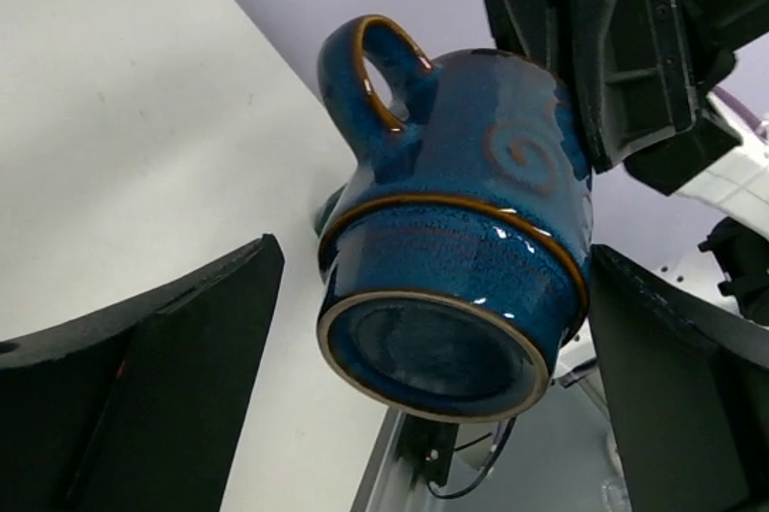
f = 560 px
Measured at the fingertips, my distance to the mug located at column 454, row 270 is 4 centimeters.
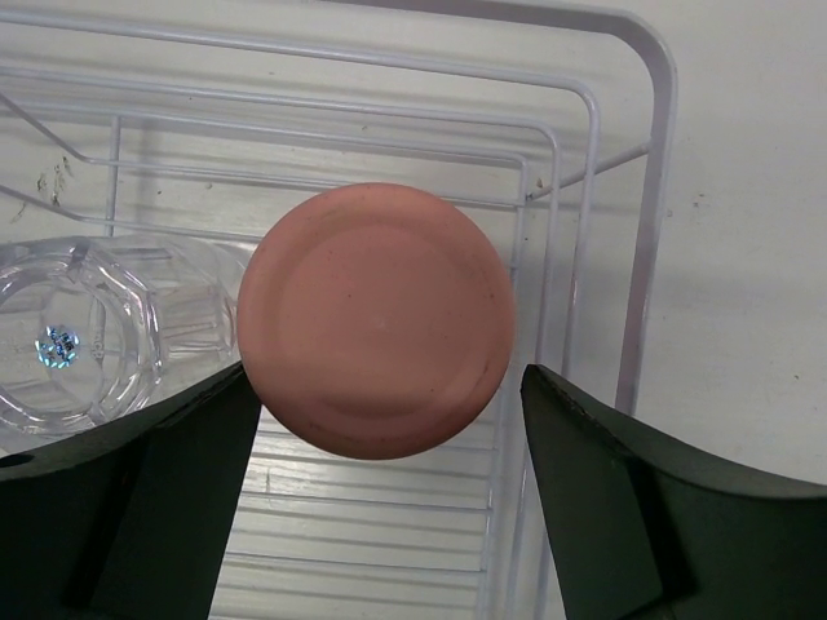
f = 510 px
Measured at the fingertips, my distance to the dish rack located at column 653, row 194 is 9 centimeters.
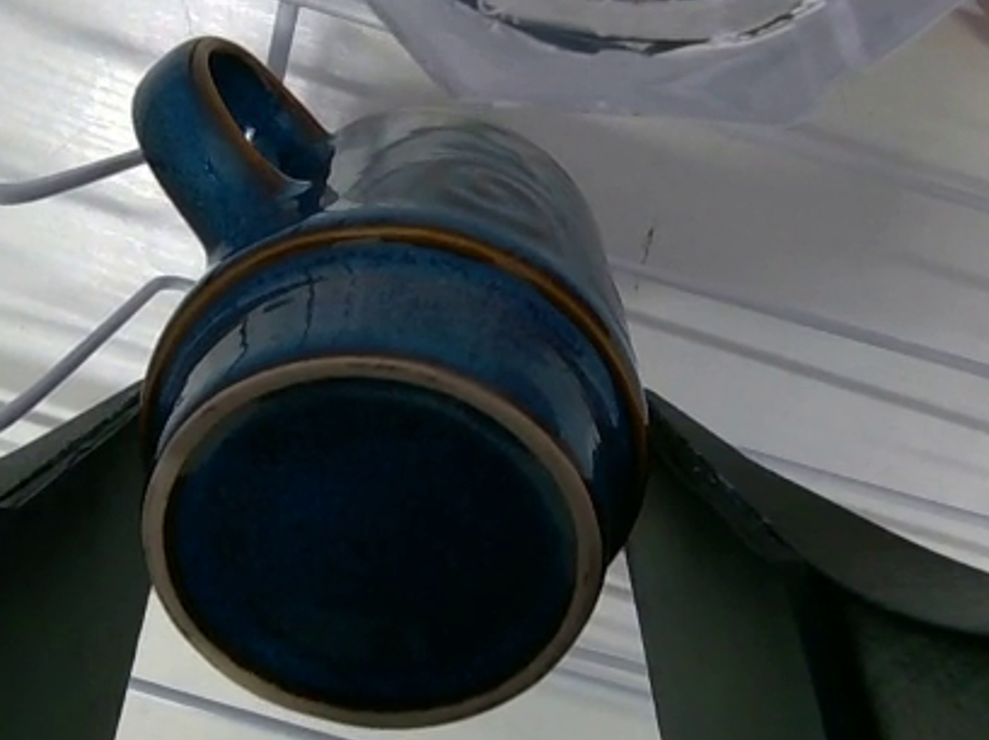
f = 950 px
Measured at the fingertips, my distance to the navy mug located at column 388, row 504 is 5 centimeters.
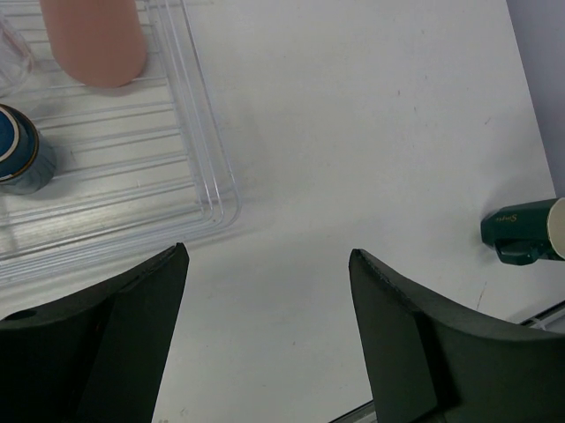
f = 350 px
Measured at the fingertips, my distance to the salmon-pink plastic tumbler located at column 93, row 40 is 26 centimeters.
